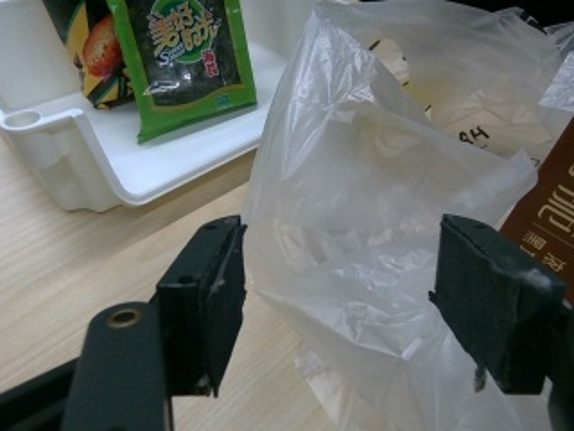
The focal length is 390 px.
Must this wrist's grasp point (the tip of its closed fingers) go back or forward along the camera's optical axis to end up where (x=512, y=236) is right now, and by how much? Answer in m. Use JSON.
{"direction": "forward", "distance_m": 0.053}

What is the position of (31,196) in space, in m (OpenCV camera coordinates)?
(-0.176, -0.013, 0.278)

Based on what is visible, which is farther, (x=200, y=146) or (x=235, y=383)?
(x=200, y=146)

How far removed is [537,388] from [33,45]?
1.347 feet

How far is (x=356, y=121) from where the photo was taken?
0.147 m

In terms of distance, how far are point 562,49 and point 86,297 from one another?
354 mm

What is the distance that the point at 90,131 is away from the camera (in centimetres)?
21.1

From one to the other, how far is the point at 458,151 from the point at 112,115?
0.305m

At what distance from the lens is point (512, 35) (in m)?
0.259

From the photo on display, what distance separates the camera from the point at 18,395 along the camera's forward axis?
60 millimetres

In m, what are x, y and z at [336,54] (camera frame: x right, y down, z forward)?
(0.020, -0.063, 0.152)

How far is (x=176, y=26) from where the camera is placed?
30.1 centimetres

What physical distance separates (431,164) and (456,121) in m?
0.189

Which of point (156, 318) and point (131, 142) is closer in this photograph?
point (156, 318)

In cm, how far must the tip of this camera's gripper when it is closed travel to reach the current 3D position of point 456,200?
6.4

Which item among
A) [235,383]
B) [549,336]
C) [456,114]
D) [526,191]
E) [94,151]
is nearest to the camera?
[549,336]

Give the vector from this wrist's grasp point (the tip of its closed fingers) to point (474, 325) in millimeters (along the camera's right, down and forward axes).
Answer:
(24, 17, -31)

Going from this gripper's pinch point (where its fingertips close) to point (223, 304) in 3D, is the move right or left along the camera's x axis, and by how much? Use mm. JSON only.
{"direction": "left", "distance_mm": 30}

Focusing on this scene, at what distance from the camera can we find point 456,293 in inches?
3.50

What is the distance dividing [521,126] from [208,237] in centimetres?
30.6

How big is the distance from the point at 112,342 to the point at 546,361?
0.075m

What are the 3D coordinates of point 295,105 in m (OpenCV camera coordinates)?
(0.003, -0.043, 0.152)

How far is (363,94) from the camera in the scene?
14.1 centimetres

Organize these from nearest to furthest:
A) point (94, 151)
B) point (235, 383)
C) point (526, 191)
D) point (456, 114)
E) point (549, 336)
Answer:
point (549, 336), point (526, 191), point (235, 383), point (94, 151), point (456, 114)

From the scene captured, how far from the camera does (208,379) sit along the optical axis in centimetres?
7.4

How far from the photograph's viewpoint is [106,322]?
6.7 cm
